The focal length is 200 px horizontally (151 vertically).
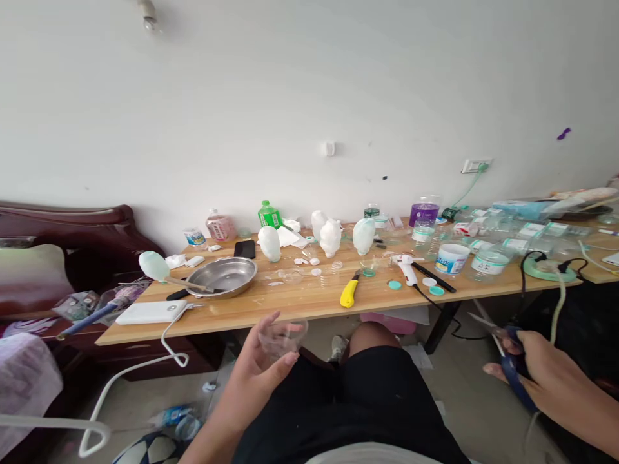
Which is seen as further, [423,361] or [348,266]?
[423,361]

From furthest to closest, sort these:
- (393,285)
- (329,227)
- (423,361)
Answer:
(423,361) > (329,227) > (393,285)

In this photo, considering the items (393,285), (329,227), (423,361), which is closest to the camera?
(393,285)

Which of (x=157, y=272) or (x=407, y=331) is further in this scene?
(x=407, y=331)

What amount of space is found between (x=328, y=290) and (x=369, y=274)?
138 millimetres

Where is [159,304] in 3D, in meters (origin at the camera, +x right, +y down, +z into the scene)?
(-0.392, 0.250, 0.525)

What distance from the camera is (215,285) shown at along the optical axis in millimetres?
624

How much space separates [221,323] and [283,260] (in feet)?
1.01

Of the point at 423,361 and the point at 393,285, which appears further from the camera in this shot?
the point at 423,361

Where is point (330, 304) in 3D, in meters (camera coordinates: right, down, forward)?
(0.050, 0.237, 0.503)

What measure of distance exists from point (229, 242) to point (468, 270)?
33.53 inches

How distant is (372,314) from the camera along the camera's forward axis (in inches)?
38.00

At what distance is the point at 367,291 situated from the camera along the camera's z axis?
542mm

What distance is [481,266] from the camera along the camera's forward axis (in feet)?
1.69

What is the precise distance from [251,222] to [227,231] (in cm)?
13.4

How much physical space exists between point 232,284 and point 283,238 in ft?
0.98

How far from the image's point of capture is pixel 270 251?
0.67 metres

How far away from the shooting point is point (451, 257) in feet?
1.72

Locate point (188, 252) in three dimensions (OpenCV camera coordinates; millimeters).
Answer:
(-491, 109, 822)

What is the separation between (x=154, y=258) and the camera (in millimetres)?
594

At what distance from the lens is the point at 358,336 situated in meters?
0.62

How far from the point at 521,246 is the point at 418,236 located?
0.903ft

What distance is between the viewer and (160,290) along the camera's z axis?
2.064 feet
